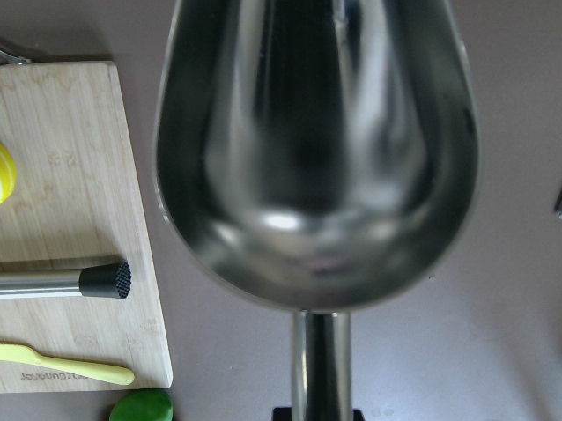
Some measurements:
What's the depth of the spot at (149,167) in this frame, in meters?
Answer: around 0.351 m
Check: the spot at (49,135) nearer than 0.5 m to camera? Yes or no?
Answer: yes
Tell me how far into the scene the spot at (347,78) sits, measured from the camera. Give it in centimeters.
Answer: around 15.1 cm
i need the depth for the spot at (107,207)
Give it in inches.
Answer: around 13.7 in
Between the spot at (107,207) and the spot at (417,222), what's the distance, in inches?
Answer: around 11.0 in
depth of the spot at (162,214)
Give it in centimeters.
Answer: around 36.7 cm
